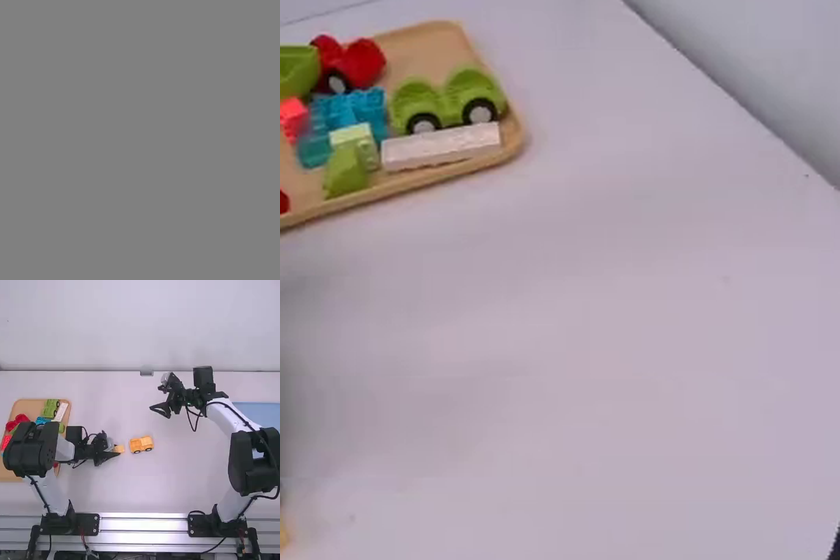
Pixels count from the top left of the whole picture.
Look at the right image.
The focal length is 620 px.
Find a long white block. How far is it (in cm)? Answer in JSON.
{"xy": [441, 147], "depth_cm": 49.1}
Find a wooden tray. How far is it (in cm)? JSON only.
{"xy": [512, 136], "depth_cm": 50.8}
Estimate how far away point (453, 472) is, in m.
0.325
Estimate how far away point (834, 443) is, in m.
0.312
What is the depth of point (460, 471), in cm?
32.5
